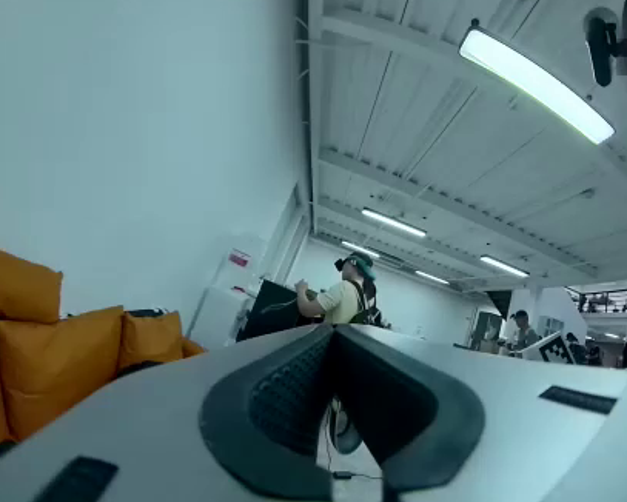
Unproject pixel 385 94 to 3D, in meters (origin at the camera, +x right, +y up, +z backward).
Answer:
(0.618, 1.347, -1.658)

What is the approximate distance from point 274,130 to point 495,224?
316.4 cm

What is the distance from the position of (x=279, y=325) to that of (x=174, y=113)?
1355mm

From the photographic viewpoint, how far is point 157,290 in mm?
1149

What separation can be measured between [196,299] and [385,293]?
3838mm

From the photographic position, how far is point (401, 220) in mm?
3669

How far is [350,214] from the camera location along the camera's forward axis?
13.409 feet

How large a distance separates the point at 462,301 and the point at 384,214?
2859 millimetres

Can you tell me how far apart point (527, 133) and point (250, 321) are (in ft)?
8.685

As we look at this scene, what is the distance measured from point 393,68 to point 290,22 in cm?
85.1

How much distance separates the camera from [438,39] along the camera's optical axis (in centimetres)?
97.7

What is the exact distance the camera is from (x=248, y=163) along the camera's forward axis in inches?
62.43

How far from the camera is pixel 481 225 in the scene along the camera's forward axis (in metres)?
2.760

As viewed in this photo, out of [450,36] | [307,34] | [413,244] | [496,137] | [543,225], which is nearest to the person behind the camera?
[450,36]

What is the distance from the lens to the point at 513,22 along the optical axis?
0.629m

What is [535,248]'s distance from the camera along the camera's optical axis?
2690mm

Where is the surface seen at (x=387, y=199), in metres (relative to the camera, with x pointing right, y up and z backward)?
(1.200, 0.823, -3.570)

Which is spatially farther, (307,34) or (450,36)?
(307,34)

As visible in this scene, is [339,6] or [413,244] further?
[413,244]

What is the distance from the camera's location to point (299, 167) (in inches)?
114.52

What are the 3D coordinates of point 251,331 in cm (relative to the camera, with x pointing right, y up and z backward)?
(-43.0, -56.9, -160.9)

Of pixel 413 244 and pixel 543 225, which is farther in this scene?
pixel 413 244

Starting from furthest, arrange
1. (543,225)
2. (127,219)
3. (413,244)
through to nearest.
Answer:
1. (413,244)
2. (543,225)
3. (127,219)
